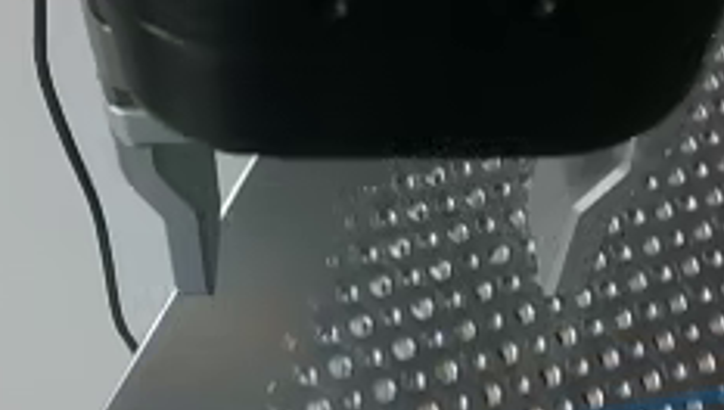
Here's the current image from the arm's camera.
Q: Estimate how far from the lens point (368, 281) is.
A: 39.3 cm.
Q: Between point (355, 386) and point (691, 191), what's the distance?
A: 19.0 cm.
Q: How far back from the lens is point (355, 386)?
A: 37.4 cm.
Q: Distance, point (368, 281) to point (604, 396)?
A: 11.0 cm.
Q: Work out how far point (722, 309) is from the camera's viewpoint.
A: 43.0 cm.
